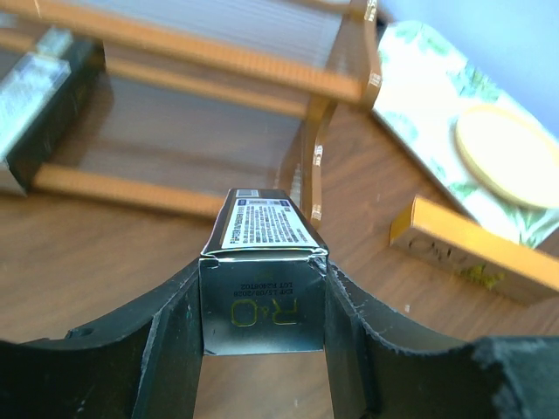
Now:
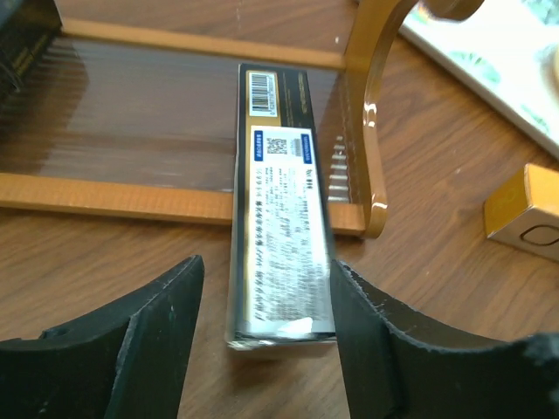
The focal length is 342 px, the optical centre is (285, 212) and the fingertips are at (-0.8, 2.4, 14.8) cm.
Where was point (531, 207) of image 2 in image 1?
[412, 223]
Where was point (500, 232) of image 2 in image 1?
[397, 241]
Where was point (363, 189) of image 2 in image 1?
[308, 202]
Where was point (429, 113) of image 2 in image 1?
[364, 154]
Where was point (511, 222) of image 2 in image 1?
[402, 233]
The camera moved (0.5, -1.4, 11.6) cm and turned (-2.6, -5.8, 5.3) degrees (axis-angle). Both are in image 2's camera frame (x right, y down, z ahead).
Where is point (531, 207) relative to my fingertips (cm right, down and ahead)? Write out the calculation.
Same point in image 1: (412, 223)
Lens distortion: small
Without the rotation = (412, 223) rotated by (2.6, 5.8, -5.3) degrees = (453, 194)
Parallax in x = 453 - 531 = -78 px
Pixels from centre = 453 - 285 = 168 px
Depth = (focal length · move right - pixels from centre · move ahead) / parallax = (342 · 0.5 - 168 · 11.6) / (-78) = (171 - 1948.8) / (-78) = -1777.8 / (-78) = 22.8 cm
Right of the camera ≈ 16.7 cm
Down from the camera ≈ -0.3 cm
From the fingertips = (right, down, depth) - fingertips = (16.7, -0.3, 22.8) - (-0.8, 2.4, 14.8) = (17.5, -2.7, 8.0) cm
Between the fingers? no
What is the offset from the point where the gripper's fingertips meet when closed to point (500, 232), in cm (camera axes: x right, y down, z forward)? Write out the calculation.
Same point in image 1: (397, 241)
Lens distortion: small
Without the rotation = (397, 241) rotated by (2.6, 5.8, -5.3) degrees = (438, 214)
Parallax in x = 438 - 500 = -62 px
Pixels from centre = 438 - 285 = 153 px
Depth = (focal length · move right - pixels from centre · move ahead) / parallax = (342 · 0.5 - 153 · 11.6) / (-62) = (171 - 1774.8) / (-62) = -1603.8 / (-62) = 25.9 cm
Right of the camera ≈ 16.6 cm
Down from the camera ≈ 1.6 cm
From the fingertips = (right, down, depth) - fingertips = (16.6, 1.6, 25.9) - (-0.8, 2.4, 14.8) = (17.4, -0.8, 11.1) cm
Between the fingers? no
